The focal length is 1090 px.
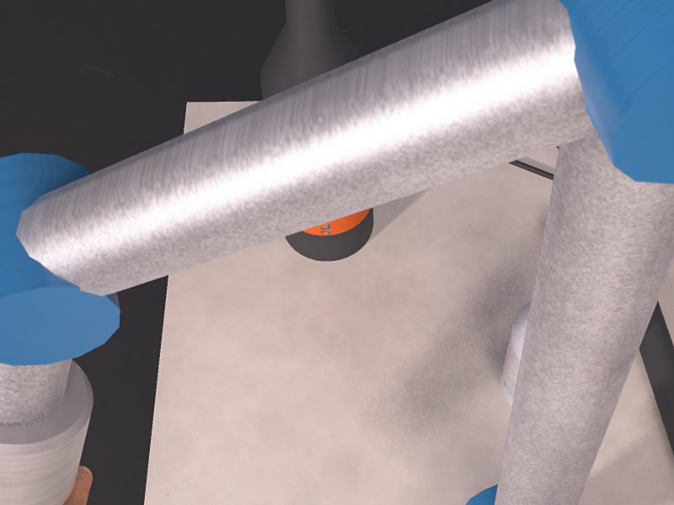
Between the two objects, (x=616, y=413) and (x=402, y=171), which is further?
(x=616, y=413)

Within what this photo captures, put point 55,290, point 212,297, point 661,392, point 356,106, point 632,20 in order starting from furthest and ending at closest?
point 212,297 > point 661,392 > point 55,290 > point 356,106 > point 632,20

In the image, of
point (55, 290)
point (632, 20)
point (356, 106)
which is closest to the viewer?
point (632, 20)

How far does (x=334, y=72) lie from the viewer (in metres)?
0.32

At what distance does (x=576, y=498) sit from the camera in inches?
21.33

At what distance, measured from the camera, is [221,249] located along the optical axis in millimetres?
349

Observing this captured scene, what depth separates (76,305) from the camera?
39.0 centimetres

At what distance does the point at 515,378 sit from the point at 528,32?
0.53m

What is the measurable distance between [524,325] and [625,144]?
1.601 ft

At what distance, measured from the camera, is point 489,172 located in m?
0.92

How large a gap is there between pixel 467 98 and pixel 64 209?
0.16 meters

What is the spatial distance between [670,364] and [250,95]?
1186 millimetres

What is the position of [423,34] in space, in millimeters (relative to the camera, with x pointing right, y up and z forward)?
(24, 60, 297)

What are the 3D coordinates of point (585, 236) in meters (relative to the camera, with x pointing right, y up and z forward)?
(0.074, 0.005, 0.325)

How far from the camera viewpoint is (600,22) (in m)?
0.25

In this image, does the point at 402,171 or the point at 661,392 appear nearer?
the point at 402,171

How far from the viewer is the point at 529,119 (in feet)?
0.91

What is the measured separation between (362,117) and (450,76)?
0.03 metres

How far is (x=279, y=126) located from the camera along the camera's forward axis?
315mm

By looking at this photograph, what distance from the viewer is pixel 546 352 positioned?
0.40m

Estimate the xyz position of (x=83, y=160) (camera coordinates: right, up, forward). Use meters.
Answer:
(-0.420, 0.153, 1.800)

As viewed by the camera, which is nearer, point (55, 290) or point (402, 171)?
point (402, 171)

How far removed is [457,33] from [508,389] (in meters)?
0.55
